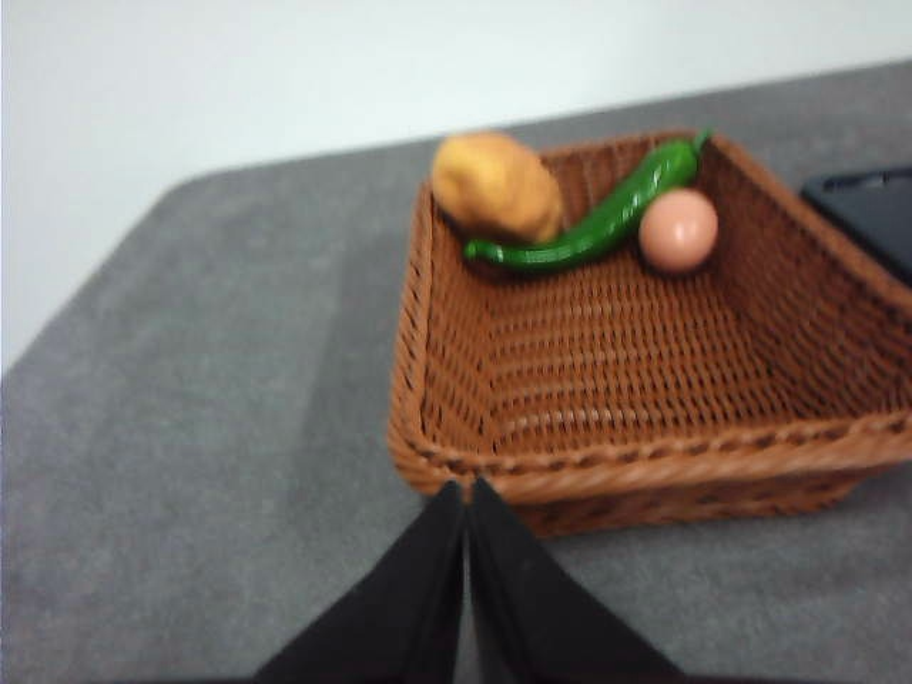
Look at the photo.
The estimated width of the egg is 0.041 m.
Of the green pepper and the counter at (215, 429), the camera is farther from the green pepper.
